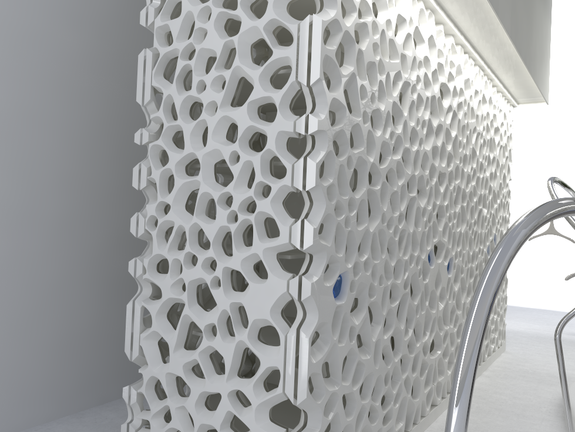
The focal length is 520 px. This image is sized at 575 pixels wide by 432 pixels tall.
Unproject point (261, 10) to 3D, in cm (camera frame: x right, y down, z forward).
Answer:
(-16, -123, 312)

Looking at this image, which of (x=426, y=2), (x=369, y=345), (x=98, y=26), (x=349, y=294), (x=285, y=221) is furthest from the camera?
(x=98, y=26)

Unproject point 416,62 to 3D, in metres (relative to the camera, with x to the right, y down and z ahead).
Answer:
(0.88, -1.05, 3.55)

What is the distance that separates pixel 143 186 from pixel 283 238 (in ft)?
3.40

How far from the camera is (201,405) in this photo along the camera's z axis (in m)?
2.81

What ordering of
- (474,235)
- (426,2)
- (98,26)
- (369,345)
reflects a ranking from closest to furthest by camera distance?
(369,345) → (426,2) → (98,26) → (474,235)

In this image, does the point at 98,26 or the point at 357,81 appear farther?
the point at 98,26

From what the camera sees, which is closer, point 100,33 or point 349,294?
point 349,294

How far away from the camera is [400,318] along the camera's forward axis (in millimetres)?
3519

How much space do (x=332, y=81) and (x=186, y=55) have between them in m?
0.89

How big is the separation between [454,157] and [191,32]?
102 inches

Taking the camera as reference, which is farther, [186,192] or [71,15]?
[71,15]

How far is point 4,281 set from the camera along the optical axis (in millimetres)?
3505

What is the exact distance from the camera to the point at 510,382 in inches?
208

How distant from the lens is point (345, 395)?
2879mm

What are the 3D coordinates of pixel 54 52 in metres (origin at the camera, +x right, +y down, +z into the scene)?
(-1.68, -1.18, 3.75)

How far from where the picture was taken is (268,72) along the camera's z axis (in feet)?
8.62

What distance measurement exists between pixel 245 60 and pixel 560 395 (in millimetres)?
4357

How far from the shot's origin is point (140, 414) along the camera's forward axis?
305 centimetres

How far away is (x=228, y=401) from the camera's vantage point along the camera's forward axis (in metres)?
2.67

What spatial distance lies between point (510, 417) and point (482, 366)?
50.1 inches

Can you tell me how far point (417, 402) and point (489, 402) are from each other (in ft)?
4.11

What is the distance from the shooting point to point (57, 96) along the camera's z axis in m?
3.78
